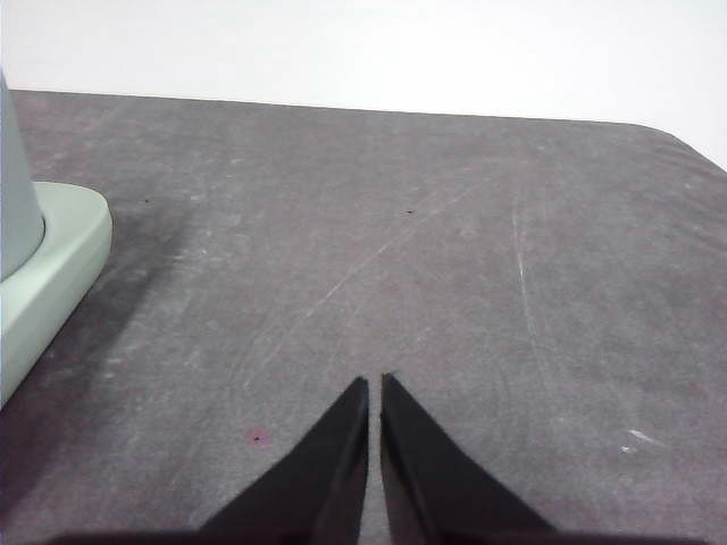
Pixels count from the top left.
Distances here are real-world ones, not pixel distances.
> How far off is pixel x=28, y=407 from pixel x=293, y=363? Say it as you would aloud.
one hundred thirty millimetres
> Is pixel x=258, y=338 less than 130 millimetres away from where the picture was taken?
no
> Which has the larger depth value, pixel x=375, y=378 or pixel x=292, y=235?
pixel x=292, y=235
